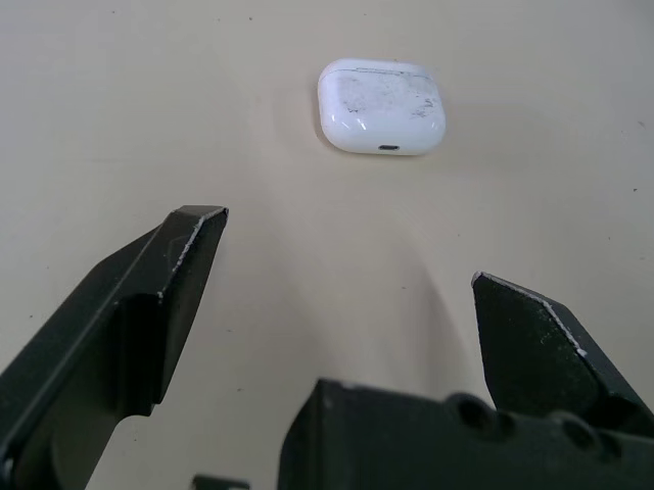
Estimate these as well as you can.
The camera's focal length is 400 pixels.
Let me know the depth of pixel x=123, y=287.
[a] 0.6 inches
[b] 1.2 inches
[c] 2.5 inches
c
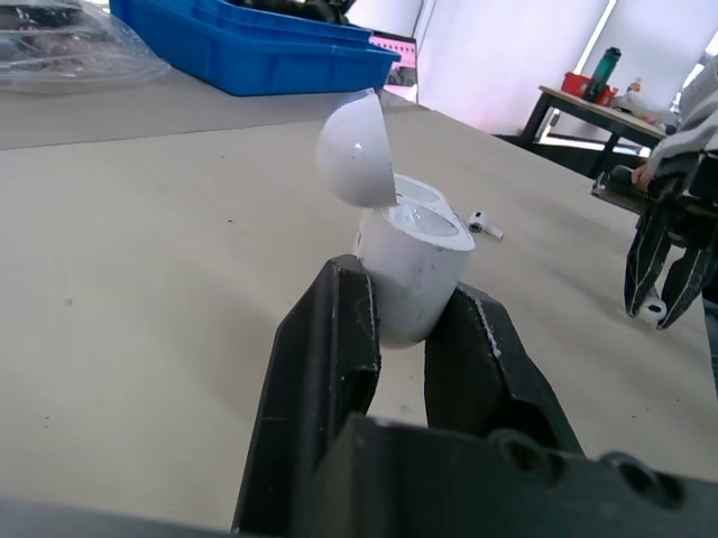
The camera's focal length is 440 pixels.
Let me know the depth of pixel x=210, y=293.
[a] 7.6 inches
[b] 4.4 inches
a
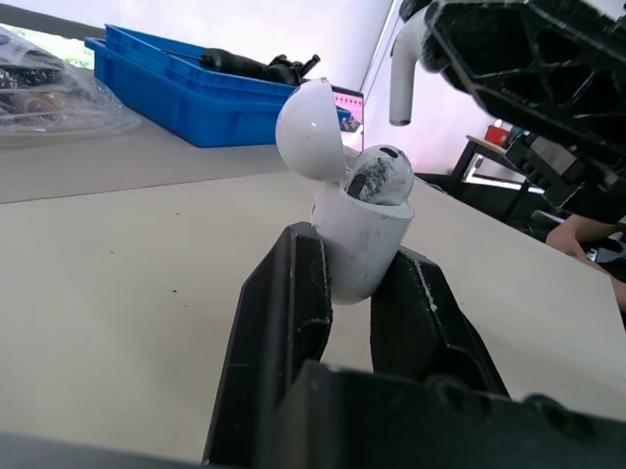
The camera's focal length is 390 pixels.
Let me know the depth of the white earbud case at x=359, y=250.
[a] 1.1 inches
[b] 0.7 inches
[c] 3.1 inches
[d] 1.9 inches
c
